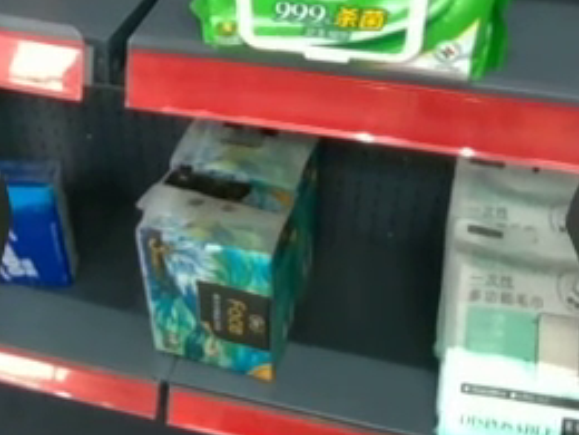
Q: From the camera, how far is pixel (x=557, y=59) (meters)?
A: approx. 0.498m
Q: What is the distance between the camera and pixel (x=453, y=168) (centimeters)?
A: approx. 86.8cm
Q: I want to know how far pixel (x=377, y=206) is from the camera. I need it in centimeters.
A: approx. 91.7cm
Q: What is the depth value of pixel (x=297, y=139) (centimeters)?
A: approx. 76.4cm
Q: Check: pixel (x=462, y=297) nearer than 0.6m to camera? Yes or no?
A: no
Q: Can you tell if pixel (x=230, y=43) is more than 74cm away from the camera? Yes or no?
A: no
